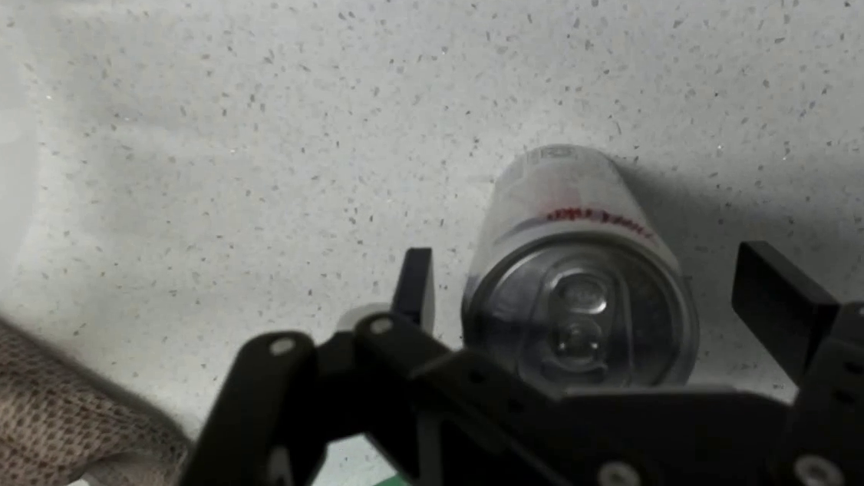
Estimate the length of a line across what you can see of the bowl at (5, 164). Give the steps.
Actual size ~ 11.3 cm
Opposite edges: (10, 32), (10, 281)
Size in the image = 281 - 32 = 249 px
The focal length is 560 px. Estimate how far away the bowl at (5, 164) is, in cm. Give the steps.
Distance from the camera = focal length * actual size / size in the image = 560 * 11.3 / 249 = 25.4 cm
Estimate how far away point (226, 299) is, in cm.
25.5
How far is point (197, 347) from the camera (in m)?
0.264
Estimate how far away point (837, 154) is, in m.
0.215
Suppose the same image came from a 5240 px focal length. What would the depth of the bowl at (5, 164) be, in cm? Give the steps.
Distance from the camera = focal length * actual size / size in the image = 5240 * 11.3 / 249 = 237.8 cm
